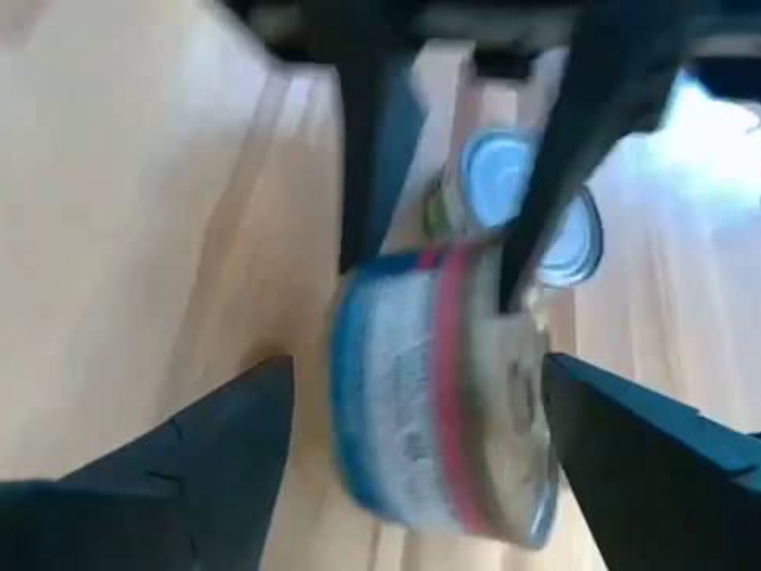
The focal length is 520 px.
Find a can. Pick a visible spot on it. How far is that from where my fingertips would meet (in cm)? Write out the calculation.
Where the fingertips would meet: pixel (427, 373), depth ≈ 10.9 cm
Can: pixel (449, 467), depth ≈ 12.0 cm
Forward = object depth − fingertip depth = 12.0 − 10.9 = 1.1 cm
Right of the fingertips ≈ 0.6 cm
Down from the fingertips ≈ 2.4 cm
Distance = √(forward² + right² + down²) = √(1.1² + 0.6² + 2.4²) = 2.7 cm
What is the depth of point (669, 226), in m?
0.353
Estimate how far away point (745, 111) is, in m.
0.506
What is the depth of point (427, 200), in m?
0.249
